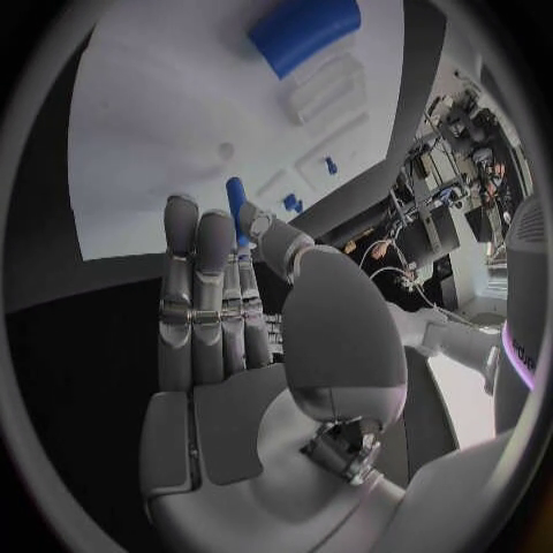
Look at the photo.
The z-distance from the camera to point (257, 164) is seventeen centimetres.
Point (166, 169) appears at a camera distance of eleven centimetres.
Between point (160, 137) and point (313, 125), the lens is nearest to point (160, 137).
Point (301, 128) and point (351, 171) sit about seventeen centimetres from each other.
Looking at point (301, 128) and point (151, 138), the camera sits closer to point (151, 138).
